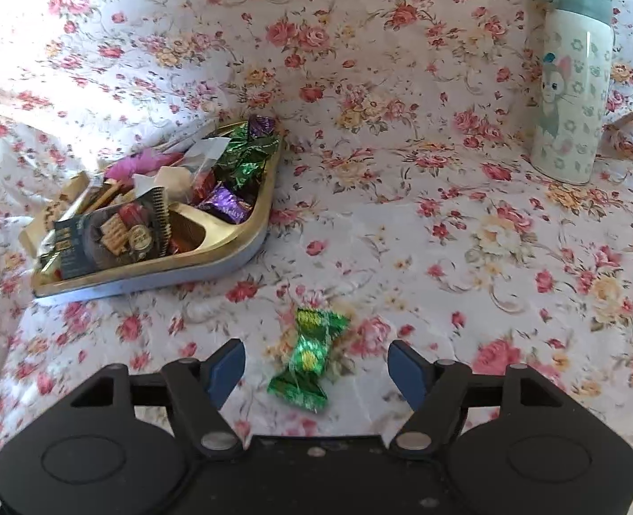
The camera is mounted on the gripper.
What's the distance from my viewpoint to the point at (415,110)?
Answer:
31.0 cm.
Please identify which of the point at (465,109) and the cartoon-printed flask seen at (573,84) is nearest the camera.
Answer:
The cartoon-printed flask seen at (573,84), I think.
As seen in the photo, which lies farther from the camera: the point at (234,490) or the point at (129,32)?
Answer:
The point at (129,32) is deeper.
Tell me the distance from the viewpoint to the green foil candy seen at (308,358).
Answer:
Close to 17.5 cm.
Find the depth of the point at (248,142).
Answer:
The camera is 28.1 cm from the point at (248,142).
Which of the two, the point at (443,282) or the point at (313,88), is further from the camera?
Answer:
My answer is the point at (313,88).
